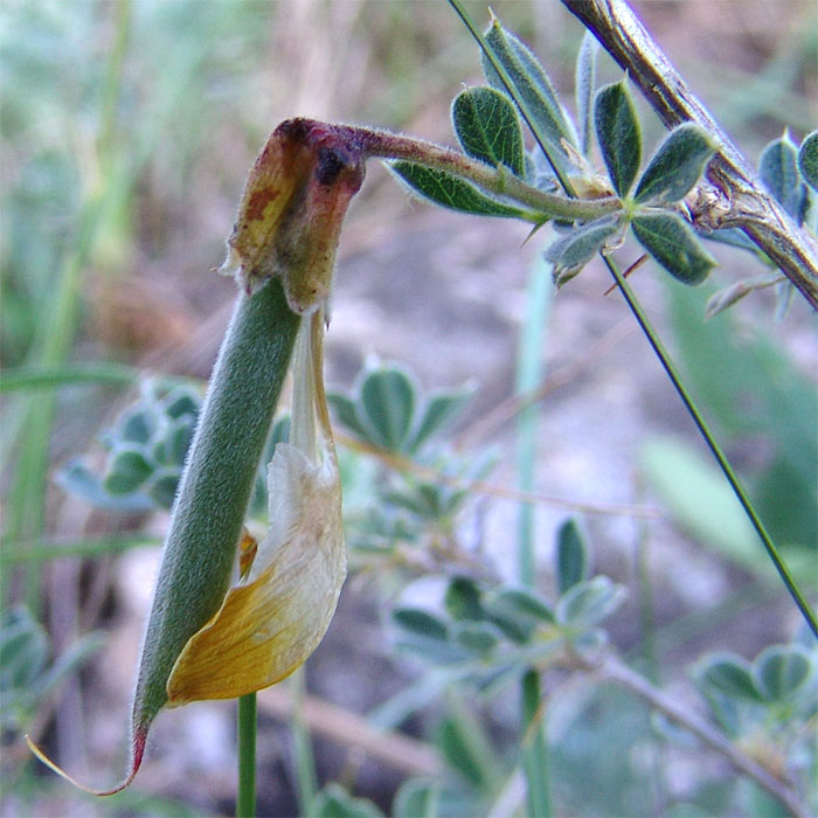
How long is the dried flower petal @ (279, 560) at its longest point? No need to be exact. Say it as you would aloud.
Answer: two centimetres
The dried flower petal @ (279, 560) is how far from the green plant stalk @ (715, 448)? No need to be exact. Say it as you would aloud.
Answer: three centimetres
